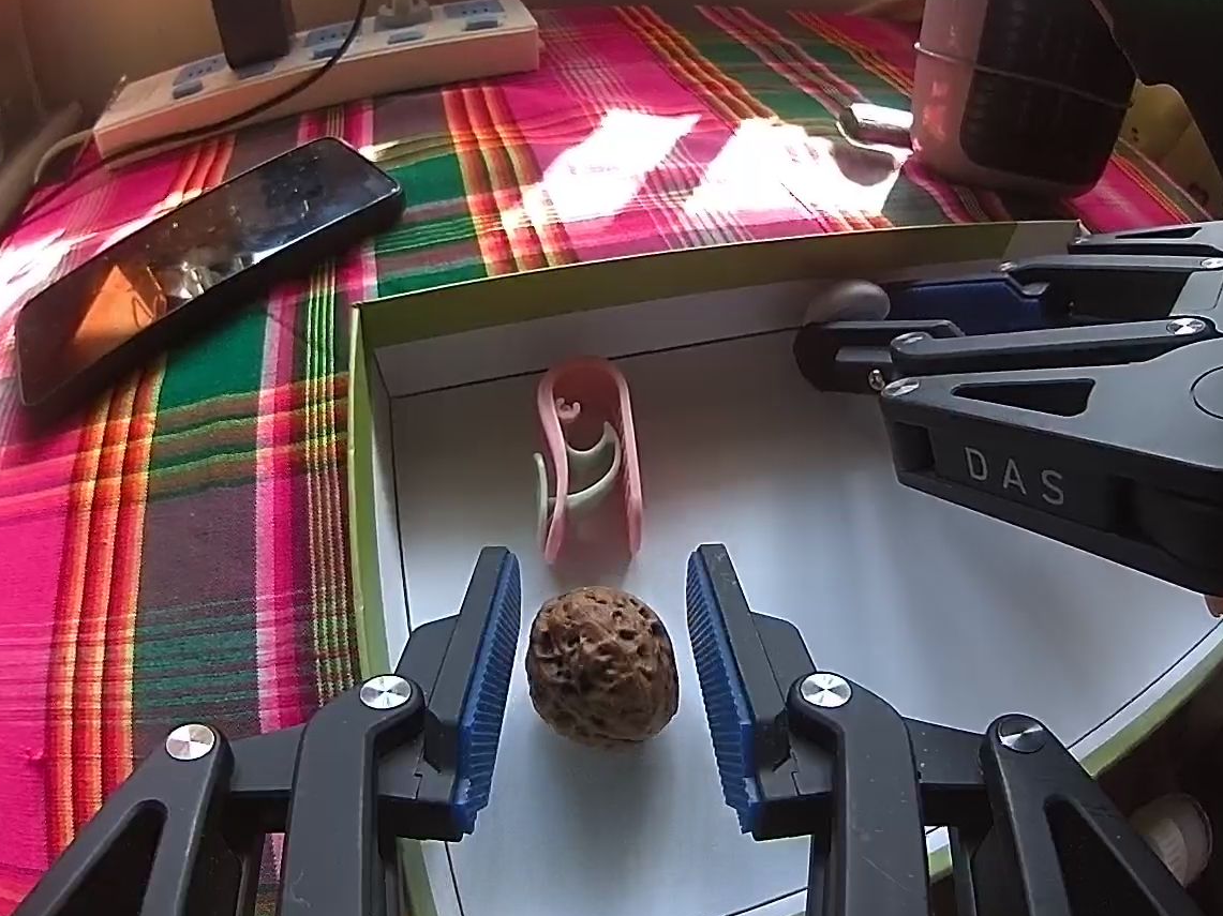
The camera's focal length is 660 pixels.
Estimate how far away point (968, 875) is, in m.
0.055
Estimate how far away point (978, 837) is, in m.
0.057
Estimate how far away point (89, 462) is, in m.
0.155
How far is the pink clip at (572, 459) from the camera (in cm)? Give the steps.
Real size ≈ 2.2 cm
Opposite edges: (536, 462), (635, 454)
Size in pixels = √((635 − 536)² + (462 − 454)²) = 99 px
Distance = focal length × real size ÷ size in pixels = 660 × 2.2 ÷ 99 = 14.7 cm
